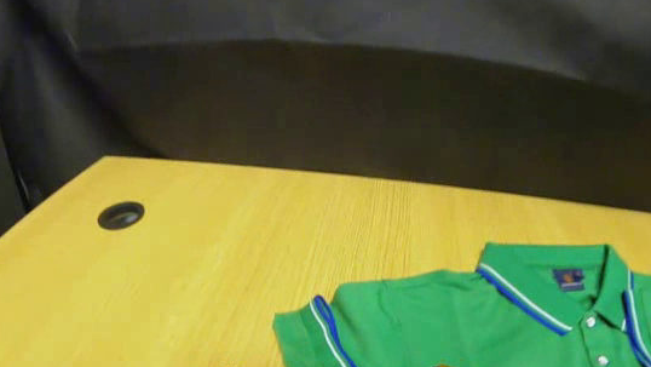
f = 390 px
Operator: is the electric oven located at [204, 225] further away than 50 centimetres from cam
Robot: not in the image
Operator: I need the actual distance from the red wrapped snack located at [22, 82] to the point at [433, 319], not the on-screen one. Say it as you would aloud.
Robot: no red wrapped snack in this image
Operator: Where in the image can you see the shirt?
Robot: [525, 361]
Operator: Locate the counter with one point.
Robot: [150, 288]
